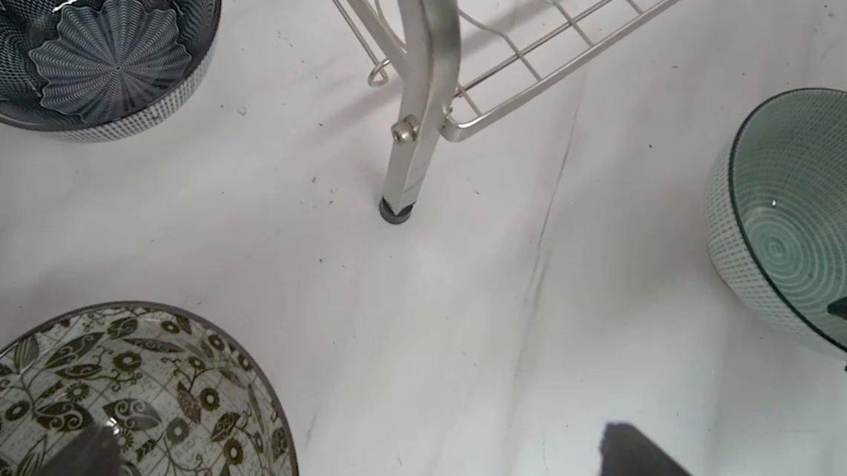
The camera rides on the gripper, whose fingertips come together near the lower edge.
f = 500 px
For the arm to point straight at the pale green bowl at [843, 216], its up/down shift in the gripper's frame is 39 millimetres down.
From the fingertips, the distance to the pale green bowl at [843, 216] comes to 278 millimetres.
